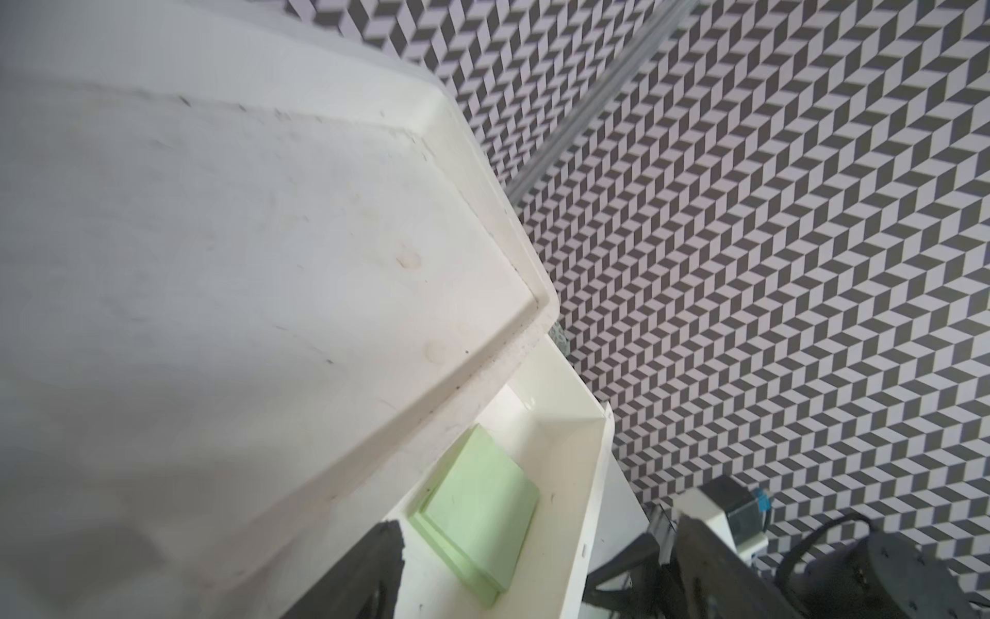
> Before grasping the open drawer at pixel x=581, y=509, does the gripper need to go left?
no
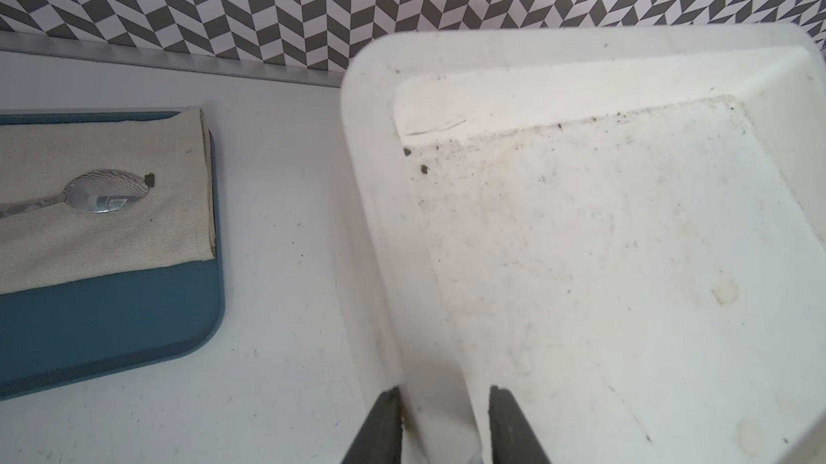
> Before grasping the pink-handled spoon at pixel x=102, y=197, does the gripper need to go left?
yes
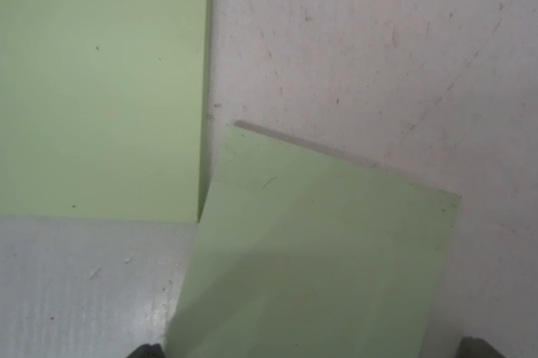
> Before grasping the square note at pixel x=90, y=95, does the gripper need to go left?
yes
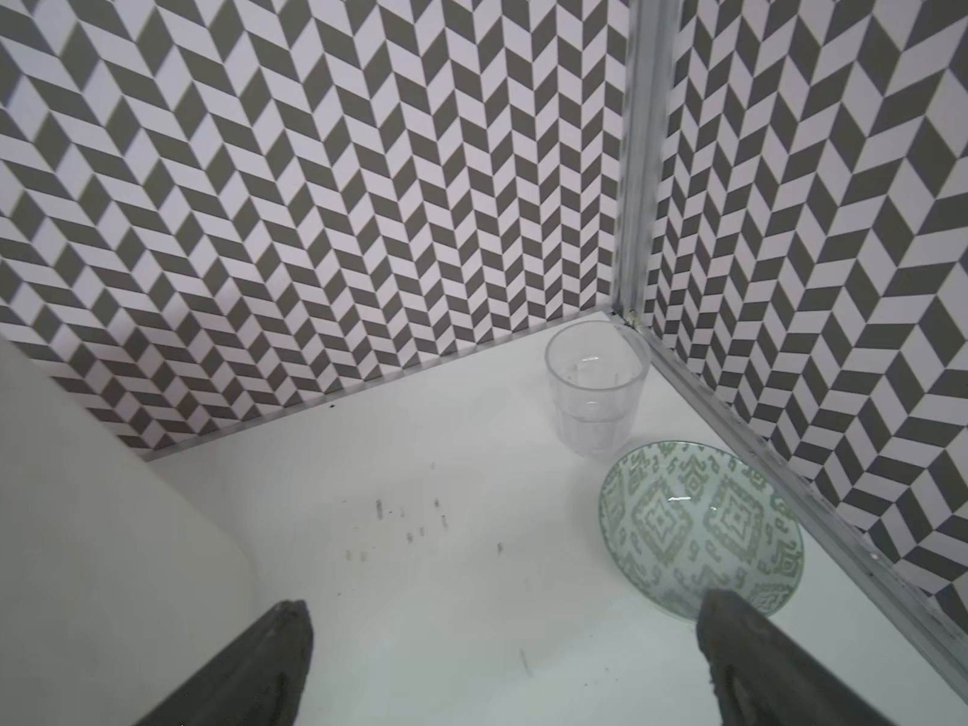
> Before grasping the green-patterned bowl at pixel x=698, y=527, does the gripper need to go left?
no
